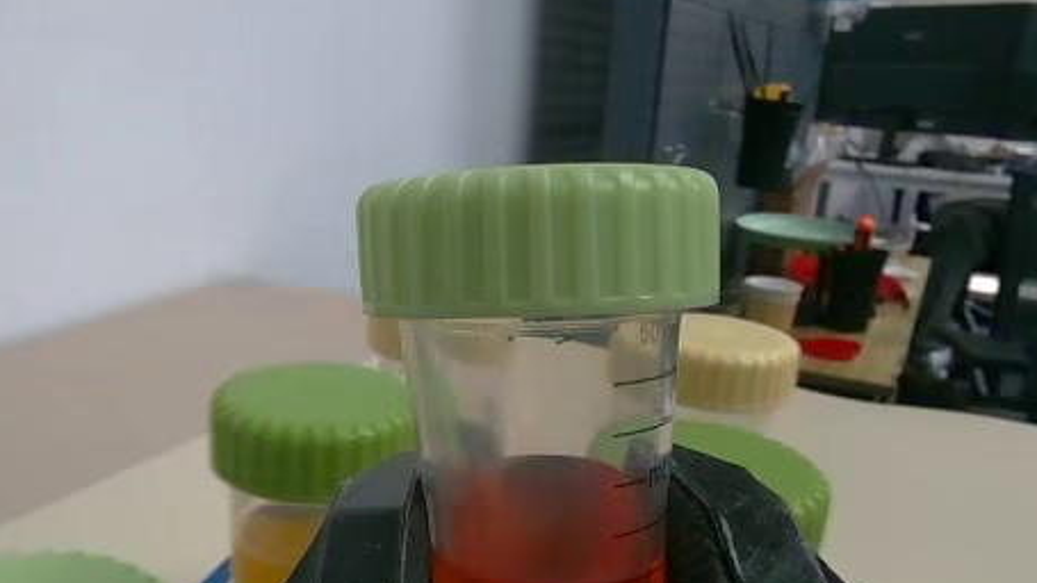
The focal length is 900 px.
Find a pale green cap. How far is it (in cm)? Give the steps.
Pixel: (532, 242)
Edge pixels: (358, 241), (719, 241)
Apparent size = 719 - 358 = 361 px
Actual size: about 3.1 cm
Distance from the camera = focal length * actual size / apparent size = 900 * 3.1 / 361 = 7.7 cm
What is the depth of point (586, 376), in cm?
7.6
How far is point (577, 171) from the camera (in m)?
0.071
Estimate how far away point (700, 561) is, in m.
0.074
